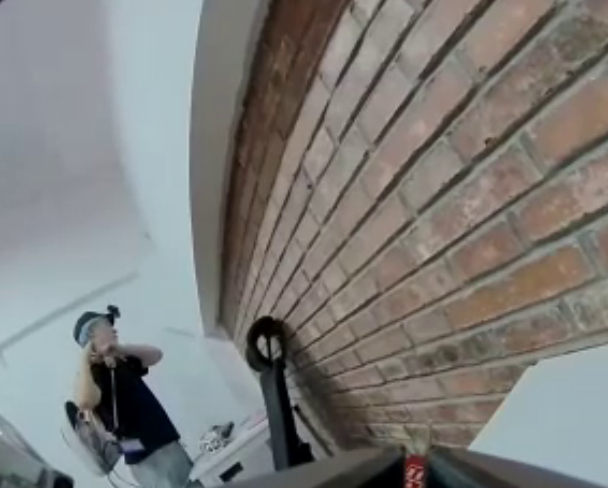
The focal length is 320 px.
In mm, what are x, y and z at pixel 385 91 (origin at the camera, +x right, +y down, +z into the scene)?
(99, -207, 414)

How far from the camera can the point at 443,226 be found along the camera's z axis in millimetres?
401

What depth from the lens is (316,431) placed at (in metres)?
1.51

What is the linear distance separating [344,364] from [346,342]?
10.7cm

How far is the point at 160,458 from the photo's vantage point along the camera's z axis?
4.809 ft

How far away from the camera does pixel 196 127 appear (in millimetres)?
719

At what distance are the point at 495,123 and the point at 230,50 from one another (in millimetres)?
496

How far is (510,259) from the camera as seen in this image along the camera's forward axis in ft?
1.07

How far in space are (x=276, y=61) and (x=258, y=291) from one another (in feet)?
2.79

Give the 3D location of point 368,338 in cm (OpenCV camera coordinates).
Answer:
(13.6, 20.9, 68.9)

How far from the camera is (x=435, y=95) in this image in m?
0.35

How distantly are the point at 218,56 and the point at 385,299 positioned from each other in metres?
0.54

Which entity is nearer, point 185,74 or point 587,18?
point 587,18

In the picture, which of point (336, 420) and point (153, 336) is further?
point (153, 336)

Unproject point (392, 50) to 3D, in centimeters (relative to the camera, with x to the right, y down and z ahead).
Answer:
(9.8, -25.0, 38.2)

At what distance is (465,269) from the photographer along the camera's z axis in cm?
39.2

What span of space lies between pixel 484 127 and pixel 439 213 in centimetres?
12.9

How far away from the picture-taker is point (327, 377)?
102.3 centimetres

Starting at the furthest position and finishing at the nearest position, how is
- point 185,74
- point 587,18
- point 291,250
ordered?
point 291,250, point 185,74, point 587,18

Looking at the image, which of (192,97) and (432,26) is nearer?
(432,26)

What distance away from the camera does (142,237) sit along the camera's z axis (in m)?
2.79

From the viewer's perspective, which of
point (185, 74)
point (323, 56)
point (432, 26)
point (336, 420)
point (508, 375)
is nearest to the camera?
point (432, 26)

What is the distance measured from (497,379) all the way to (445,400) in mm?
164
